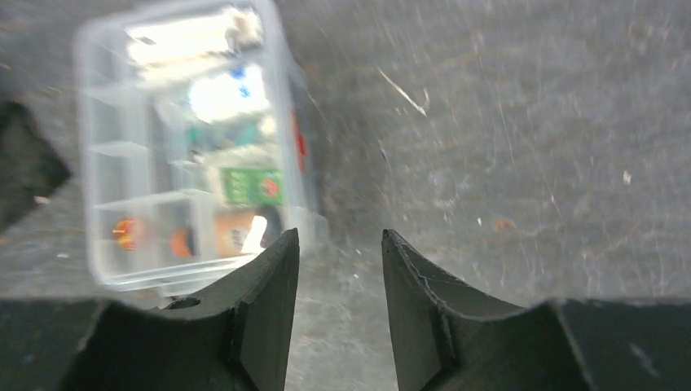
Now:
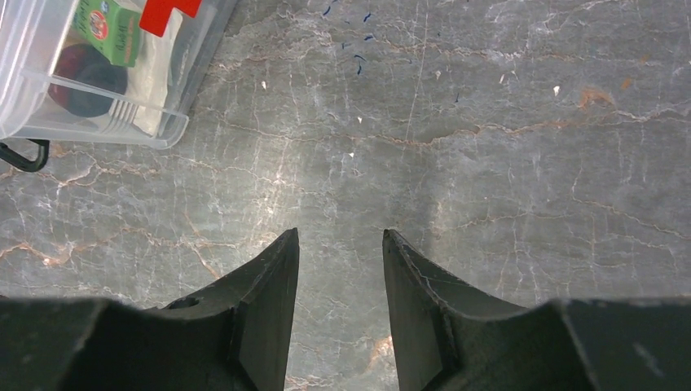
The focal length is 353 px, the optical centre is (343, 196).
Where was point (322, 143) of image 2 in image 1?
[334, 270]
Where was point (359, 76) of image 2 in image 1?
[354, 223]
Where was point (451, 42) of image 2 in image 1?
[410, 197]
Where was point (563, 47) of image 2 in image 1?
[478, 195]
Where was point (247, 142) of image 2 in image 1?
hidden
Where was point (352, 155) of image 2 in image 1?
[356, 275]
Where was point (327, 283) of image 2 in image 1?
[349, 369]
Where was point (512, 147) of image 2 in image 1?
[459, 260]
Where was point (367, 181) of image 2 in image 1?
[368, 292]
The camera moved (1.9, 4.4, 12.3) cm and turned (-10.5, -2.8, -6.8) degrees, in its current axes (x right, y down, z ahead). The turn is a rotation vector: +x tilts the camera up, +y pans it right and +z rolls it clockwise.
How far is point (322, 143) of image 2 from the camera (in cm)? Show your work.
In image 1: (334, 270)
Lens distortion: small
With the camera's turn undone = (334, 270) rotated by (10.5, 2.8, 6.8) degrees = (347, 204)
Shift in y = 204 - 143 = 61 px
Pixels from centre = 204 - 196 = 8 px
Depth = (focal length * move down - pixels from centre * move ahead) / shift = (353 * 4.4 - 8 * 12.3) / 61 = (1553.2 - 98.4) / 61 = 1454.8 / 61 = 23.8 cm
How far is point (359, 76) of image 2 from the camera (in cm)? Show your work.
In image 1: (354, 223)
Lens distortion: small
With the camera's turn undone = (354, 223) rotated by (10.5, 2.8, 6.8) degrees = (372, 160)
Shift in y = 160 - 76 = 84 px
Pixels from centre = 160 - 196 = -36 px
Depth = (focal length * move down - pixels from centre * move ahead) / shift = (353 * 4.4 - (-36) * 12.3) / 84 = (1553.2 - (-442.8)) / 84 = 1996 / 84 = 23.8 cm
